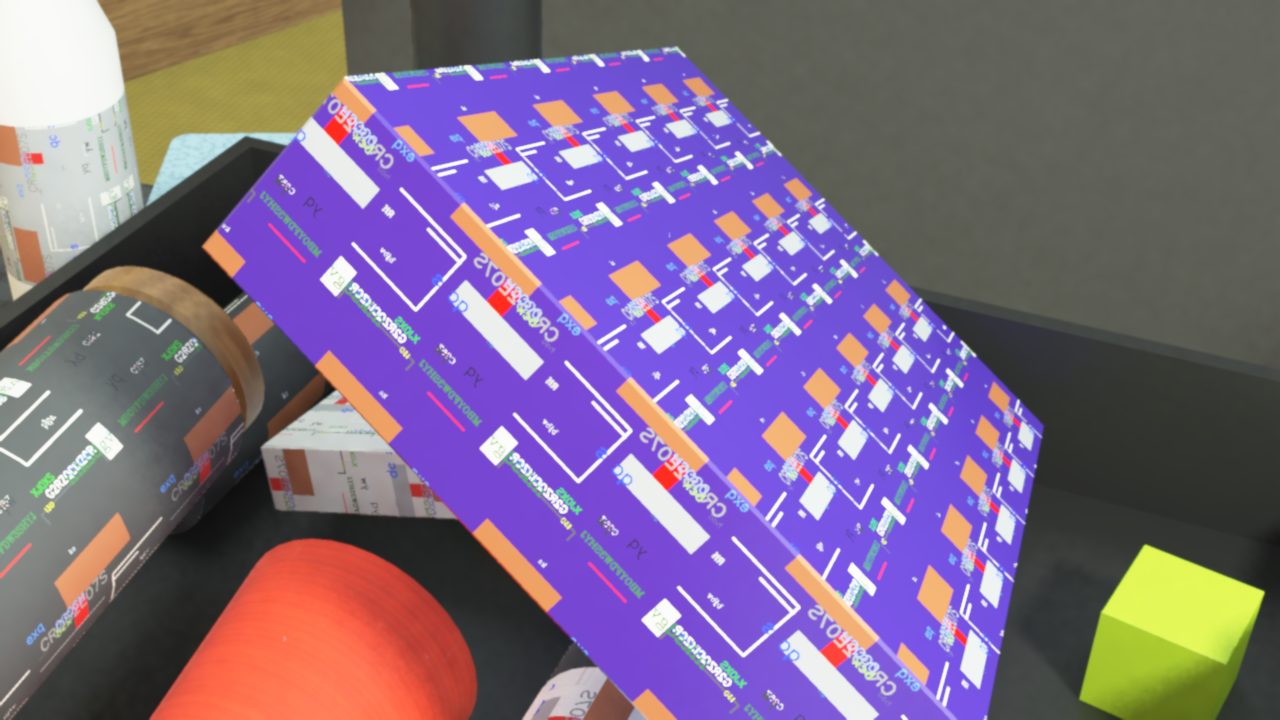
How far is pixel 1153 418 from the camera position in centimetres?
60.9

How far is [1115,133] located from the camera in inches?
40.25

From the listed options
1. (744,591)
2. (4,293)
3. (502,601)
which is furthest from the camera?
(4,293)

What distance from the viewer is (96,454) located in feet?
1.573

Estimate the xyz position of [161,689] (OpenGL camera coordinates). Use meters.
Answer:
(-0.160, -0.110, -0.542)

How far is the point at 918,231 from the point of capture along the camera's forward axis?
110.0cm

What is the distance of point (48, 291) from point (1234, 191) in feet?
2.390

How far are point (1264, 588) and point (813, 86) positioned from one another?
1.805 ft

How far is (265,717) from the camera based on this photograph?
1.429 ft

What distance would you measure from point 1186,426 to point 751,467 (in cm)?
30.1

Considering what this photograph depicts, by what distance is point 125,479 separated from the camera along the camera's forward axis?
19.10 inches

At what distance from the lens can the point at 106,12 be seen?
3054mm

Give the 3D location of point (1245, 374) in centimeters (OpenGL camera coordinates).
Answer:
(21.9, -0.5, -58.6)

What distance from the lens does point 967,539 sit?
1.445 feet

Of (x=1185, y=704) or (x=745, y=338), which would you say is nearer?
(x=745, y=338)

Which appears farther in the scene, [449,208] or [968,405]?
[968,405]

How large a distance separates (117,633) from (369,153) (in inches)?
10.95
